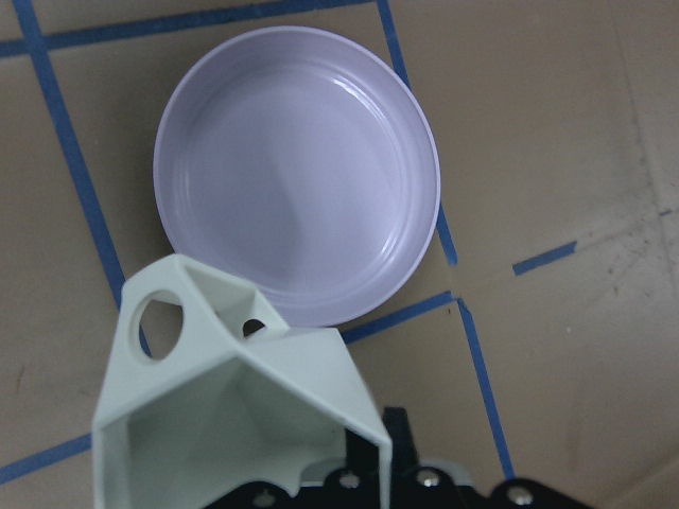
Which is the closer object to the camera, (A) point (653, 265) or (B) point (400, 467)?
(B) point (400, 467)

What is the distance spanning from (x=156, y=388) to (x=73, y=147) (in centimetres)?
21.8

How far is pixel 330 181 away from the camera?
342mm

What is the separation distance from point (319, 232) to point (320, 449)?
0.177 m

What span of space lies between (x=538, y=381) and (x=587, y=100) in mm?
229

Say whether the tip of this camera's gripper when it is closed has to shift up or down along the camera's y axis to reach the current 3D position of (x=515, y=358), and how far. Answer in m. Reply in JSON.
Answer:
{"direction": "down", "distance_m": 0.024}

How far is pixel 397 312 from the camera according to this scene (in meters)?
0.359

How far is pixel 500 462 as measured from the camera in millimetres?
381

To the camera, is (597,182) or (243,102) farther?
(597,182)

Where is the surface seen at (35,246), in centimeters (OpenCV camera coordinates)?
(-18.9, -0.4, 30.0)

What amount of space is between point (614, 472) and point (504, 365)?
0.142m

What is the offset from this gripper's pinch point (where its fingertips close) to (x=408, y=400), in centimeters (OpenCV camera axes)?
(3.6, 5.0, 20.1)

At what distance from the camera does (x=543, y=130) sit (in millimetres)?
386

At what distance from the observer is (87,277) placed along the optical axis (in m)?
0.307

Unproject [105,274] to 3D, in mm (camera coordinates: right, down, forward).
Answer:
(-150, 13, 309)

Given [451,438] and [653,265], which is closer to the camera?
[451,438]

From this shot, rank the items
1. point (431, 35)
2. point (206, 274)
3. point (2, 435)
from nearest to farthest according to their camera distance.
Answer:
point (206, 274) < point (2, 435) < point (431, 35)

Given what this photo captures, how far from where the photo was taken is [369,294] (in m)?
0.348

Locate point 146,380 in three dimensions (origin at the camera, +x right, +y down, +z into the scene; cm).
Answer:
(-6.2, 4.0, 15.3)

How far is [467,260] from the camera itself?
37.1cm

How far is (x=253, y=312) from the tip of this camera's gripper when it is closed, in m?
0.093

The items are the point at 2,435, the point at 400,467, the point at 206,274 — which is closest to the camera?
the point at 400,467

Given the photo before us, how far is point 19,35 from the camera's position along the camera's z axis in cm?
29.5

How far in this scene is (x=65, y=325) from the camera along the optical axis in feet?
1.001

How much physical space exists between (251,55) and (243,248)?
4.93 inches

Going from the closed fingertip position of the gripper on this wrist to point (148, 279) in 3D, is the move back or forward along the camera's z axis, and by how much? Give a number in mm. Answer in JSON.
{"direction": "forward", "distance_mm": 33}

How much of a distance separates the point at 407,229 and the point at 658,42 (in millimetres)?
279
